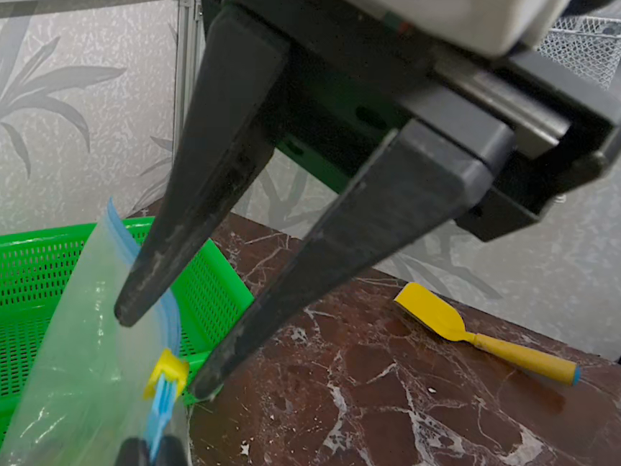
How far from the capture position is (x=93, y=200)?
787mm

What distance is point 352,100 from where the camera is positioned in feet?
0.405

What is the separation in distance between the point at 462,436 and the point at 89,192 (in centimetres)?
60.7

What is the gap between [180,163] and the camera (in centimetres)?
11.9

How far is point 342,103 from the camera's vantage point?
12.7 centimetres

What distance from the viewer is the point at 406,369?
0.672 metres

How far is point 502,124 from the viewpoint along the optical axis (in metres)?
0.119

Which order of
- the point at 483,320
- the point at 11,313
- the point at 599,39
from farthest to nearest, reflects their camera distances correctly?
1. the point at 483,320
2. the point at 599,39
3. the point at 11,313

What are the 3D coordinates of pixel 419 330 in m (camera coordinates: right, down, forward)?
(0.133, 0.119, 0.743)

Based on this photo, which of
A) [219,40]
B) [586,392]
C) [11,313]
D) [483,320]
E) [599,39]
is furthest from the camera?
[483,320]

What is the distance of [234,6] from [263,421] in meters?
0.500

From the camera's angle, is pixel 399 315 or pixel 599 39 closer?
pixel 599 39

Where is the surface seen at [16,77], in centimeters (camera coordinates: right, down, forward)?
(-39.5, -19.9, 57.0)

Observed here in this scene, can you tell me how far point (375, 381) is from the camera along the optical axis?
2.110 ft

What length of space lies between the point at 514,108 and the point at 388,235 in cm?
3.8

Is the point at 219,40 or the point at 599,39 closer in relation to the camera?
the point at 219,40

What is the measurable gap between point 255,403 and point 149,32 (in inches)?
23.50

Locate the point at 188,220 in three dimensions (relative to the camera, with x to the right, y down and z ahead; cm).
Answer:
(-3.1, -0.3, 12.1)

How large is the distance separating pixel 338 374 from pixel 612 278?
39.7 cm

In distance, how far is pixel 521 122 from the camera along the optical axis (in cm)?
12.4

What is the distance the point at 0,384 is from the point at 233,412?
0.863ft

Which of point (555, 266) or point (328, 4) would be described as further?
point (555, 266)

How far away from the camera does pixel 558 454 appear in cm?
62.2
